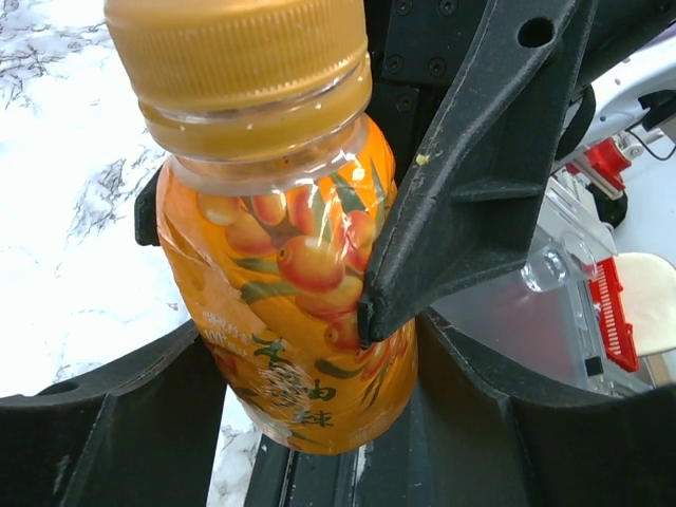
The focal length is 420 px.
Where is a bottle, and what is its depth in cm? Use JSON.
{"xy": [276, 187], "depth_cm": 7.1}
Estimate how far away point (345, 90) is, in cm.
6.7
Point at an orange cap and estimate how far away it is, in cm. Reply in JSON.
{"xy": [214, 58], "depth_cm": 5.8}
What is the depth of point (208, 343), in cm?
10.2
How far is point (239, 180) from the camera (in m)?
0.07
